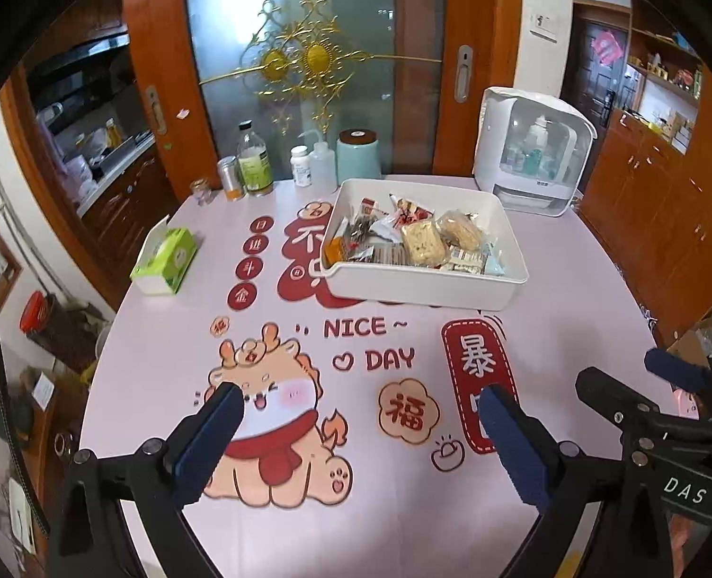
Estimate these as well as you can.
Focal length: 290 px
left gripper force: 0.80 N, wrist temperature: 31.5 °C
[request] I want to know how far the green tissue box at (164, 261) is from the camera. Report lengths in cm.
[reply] 46.0 centimetres, roughly.
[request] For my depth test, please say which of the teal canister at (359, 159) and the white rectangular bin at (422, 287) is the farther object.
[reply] My answer is the teal canister.
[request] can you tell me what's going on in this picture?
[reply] two dark robot grippers reach over a table with a pink cartoon-print cover, which holds a bin of packaged snacks, a tissue box, some bottles and a white domed cabinet.
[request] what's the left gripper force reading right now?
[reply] the left gripper force is 0.80 N.
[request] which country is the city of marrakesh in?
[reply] marrakesh is in morocco.
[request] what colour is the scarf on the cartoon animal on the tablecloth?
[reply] red
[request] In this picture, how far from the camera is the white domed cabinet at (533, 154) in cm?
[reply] Looks like 53.6 centimetres.
